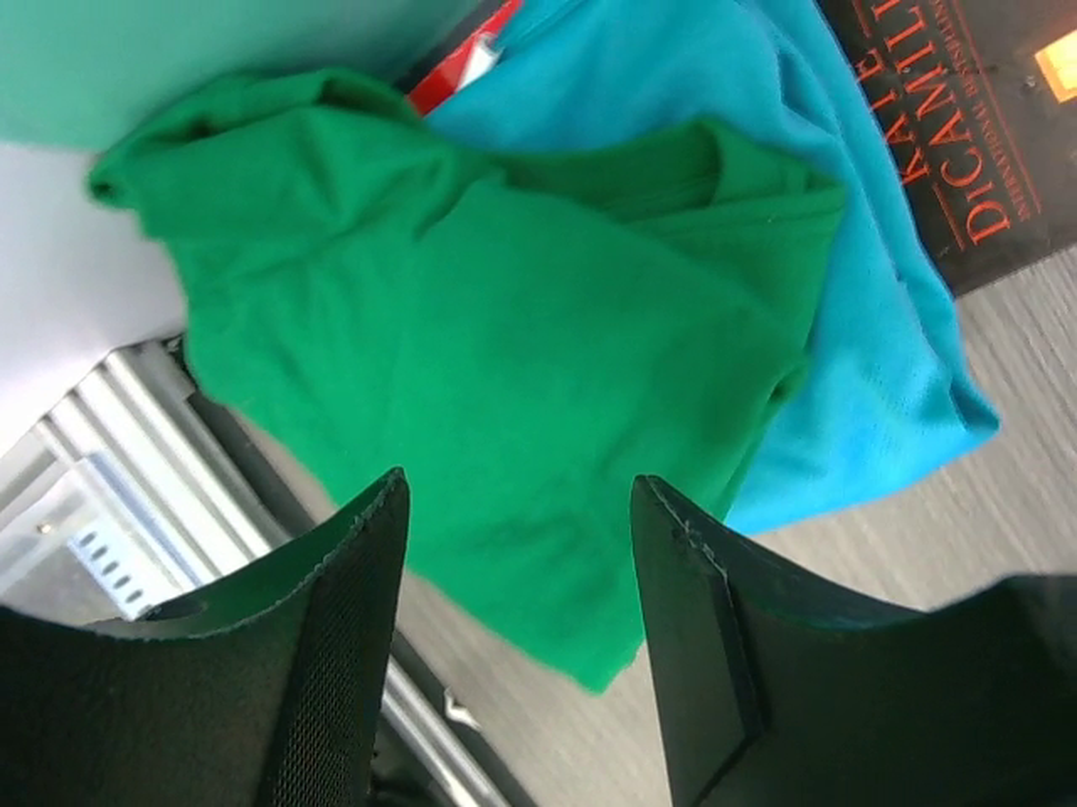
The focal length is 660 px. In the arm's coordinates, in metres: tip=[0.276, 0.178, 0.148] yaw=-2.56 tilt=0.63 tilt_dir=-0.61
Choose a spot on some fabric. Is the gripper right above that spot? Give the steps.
Fabric: pixel (892, 407)
Where the gripper would land: (566, 427)
Gap right in the image ≈ 0.092 m
Gap up in the image ≈ 0.005 m
Image right, in the arm's axes = (cos(yaw), sin(yaw)) = (cos(-2.56), sin(-2.56)) = (-0.836, -0.549)
Image up, in the arm's axes = (-sin(yaw), cos(yaw)) = (0.549, -0.836)
Move = gap right * image right + gap up * image up = 0.092 * (-0.836, -0.549) + 0.005 * (0.549, -0.836) = (-0.074, -0.055) m
Target = tip + move = (0.276, 0.178) + (-0.074, -0.055) = (0.202, 0.123) m
Length of the move = sqrt((-0.074)^2 + (-0.055)^2) = 0.092 m
Lined up (within 0.02 m)? 0.092 >= 0.02, so no
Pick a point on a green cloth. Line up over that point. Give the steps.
Green cloth: pixel (532, 332)
Where the gripper would land: (566, 427)
Gap right in the image ≈ -0.009 m
Gap up in the image ≈ 0.028 m
Image right, in the arm's axes = (cos(yaw), sin(yaw)) = (cos(-2.56), sin(-2.56)) = (-0.836, -0.549)
Image up, in the arm's axes = (-sin(yaw), cos(yaw)) = (0.549, -0.836)
Move = gap right * image right + gap up * image up = -0.009 * (-0.836, -0.549) + 0.028 * (0.549, -0.836) = (0.023, -0.018) m
Target = tip + move = (0.276, 0.178) + (0.023, -0.018) = (0.299, 0.160) m
Length of the move = sqrt(0.023^2 + (-0.018)^2) = 0.029 m
Lined up already (within 0.02 m)? 0.029 >= 0.02, so no
